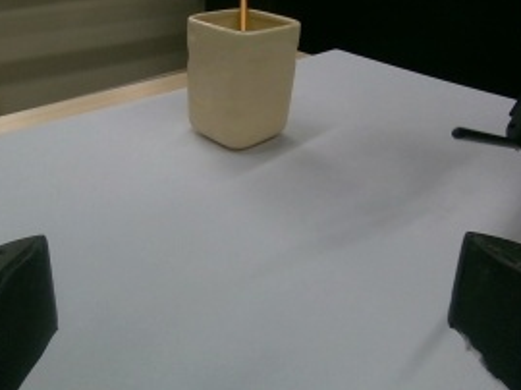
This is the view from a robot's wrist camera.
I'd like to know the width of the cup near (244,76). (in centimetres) 10 cm
